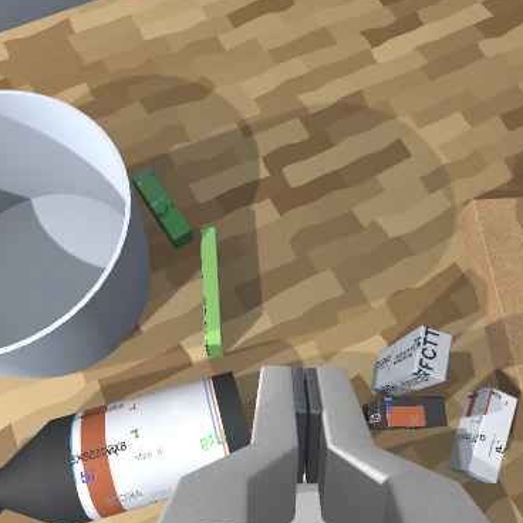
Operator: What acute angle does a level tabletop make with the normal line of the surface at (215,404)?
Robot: 68°
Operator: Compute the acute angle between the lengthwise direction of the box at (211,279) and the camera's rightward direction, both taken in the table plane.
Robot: 86°
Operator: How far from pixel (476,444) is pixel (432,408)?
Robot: 1.9 inches
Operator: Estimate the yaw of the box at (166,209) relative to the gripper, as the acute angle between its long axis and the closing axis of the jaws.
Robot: 55°
